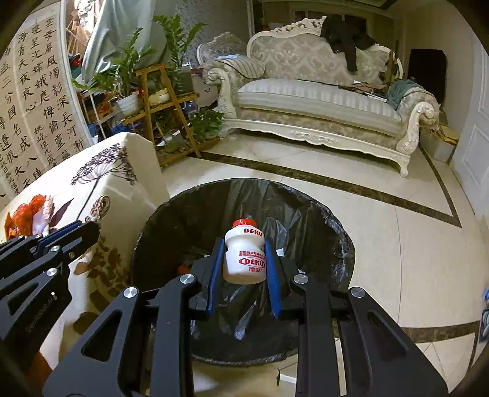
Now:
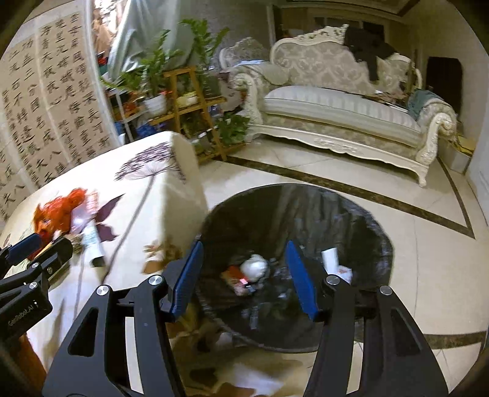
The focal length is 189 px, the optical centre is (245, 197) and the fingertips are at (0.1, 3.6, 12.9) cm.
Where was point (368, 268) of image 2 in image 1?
[327, 270]
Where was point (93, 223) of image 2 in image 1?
[47, 228]
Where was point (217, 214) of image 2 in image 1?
[161, 213]
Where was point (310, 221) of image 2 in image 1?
[261, 217]
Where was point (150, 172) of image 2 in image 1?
[97, 175]
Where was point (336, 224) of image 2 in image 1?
[292, 220]
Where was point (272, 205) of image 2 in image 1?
[222, 201]
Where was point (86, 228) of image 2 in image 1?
[42, 233]
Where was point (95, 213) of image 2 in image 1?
[49, 218]
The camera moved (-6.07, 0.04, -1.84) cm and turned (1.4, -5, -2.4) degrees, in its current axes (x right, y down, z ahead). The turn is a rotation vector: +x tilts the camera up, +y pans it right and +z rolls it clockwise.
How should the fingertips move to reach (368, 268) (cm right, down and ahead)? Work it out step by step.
Same point in image 1: (327, 270)
Lens distortion: too large to triangulate
Depth by eye ≈ 21.2 cm
Right of the camera ≈ 17.4 cm
Down from the camera ≈ 10.2 cm
From the fingertips = (right, down, depth) - fingertips = (17.4, 10.2, 21.2) - (0.1, 3.6, 12.9) = (17.3, 6.6, 8.3) cm
Would the fingertips close on that exact spot? no
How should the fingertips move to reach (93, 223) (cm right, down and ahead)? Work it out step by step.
Same point in image 1: (47, 228)
Lens distortion: too large to triangulate
Depth by eye ≈ 18.9 cm
Right of the camera ≈ -20.2 cm
Down from the camera ≈ 3.6 cm
From the fingertips = (right, down, depth) - fingertips = (-20.2, 3.6, 18.9) - (0.1, 3.6, 12.9) = (-20.3, 0.0, 6.0) cm
Would the fingertips close on that exact spot? no
